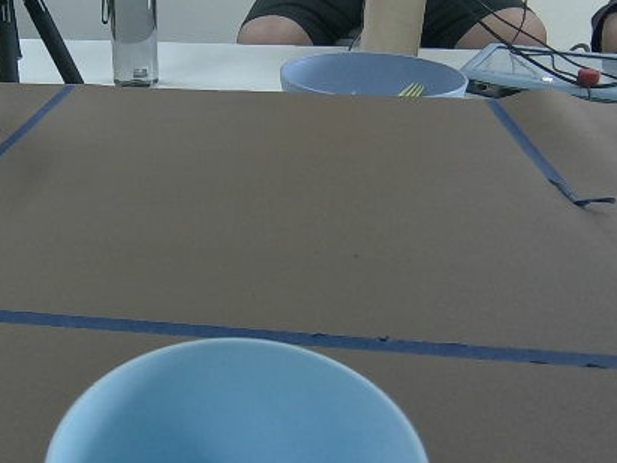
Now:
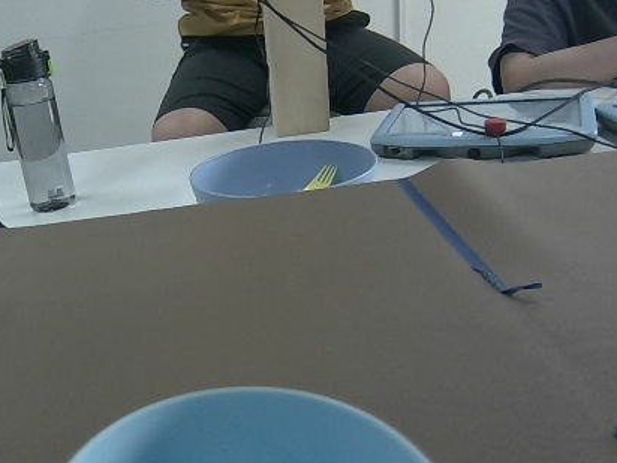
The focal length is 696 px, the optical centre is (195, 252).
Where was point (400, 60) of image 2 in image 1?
[502, 2]
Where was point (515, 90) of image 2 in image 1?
[614, 51]
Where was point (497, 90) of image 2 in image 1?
[595, 48]
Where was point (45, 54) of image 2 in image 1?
out of view
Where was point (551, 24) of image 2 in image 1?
out of view
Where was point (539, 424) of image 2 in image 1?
[591, 303]
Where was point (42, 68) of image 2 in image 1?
out of view
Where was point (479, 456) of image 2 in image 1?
[532, 316]
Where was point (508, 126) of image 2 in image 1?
[601, 79]
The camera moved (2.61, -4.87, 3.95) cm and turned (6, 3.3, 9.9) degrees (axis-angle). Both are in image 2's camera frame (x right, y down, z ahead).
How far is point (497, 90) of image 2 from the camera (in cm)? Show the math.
Same point in image 1: (595, 48)
Lens distortion: small
Without the rotation = (595, 48) rotated by (-6, -3.3, -9.9) degrees = (501, 71)
Disparity in y = 71 - 90 = -19 px
Pixels from centre = 71 - 252 = -181 px
Depth = (focal length * move down - pixels from centre * move ahead) / disparity = (696 * (-4.87) - (-181) * 3.95) / (-19) = (-3389.52 - (-714.95)) / (-19) = -2674.57 / (-19) = 140.8 cm
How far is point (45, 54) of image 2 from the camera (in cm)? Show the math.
Same point in image 1: out of view, so can't triangulate
Depth: about 94.9 cm
